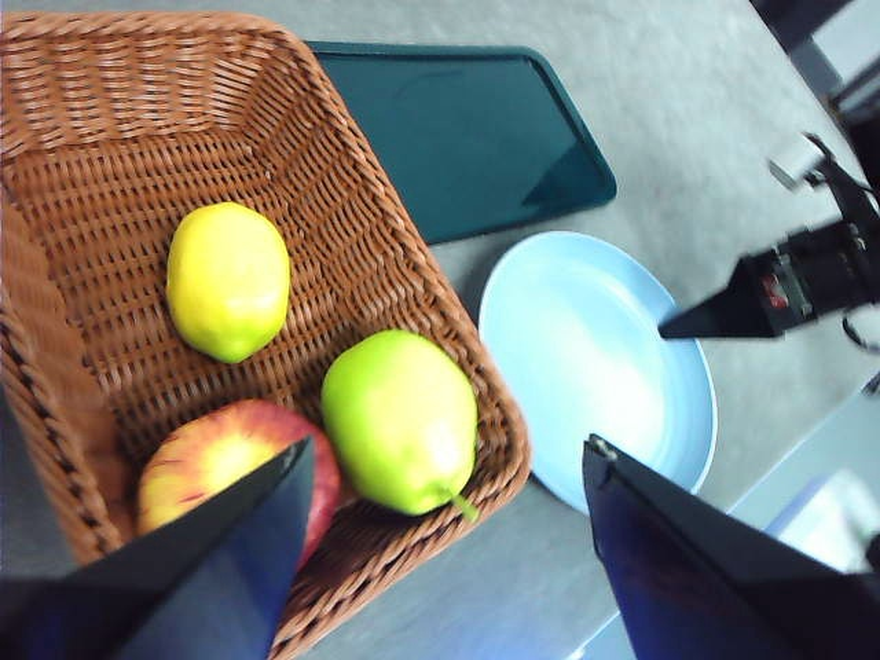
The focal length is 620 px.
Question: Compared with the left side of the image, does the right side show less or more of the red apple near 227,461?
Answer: Less.

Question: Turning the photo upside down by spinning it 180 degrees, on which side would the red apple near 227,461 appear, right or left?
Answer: Right.

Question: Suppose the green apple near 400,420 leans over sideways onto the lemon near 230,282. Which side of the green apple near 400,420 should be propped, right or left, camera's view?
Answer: Left.

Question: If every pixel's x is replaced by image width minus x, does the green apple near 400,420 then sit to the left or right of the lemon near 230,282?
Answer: Left.

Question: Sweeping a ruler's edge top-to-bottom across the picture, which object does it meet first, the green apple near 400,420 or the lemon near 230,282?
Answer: The lemon.

